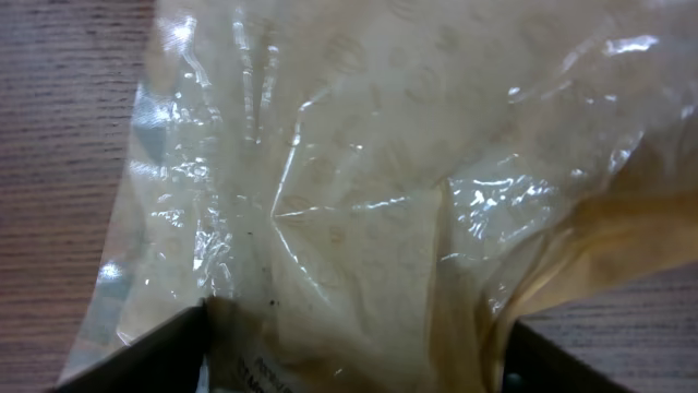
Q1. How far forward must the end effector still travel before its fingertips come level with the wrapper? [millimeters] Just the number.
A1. 17

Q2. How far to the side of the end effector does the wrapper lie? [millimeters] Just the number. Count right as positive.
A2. 18

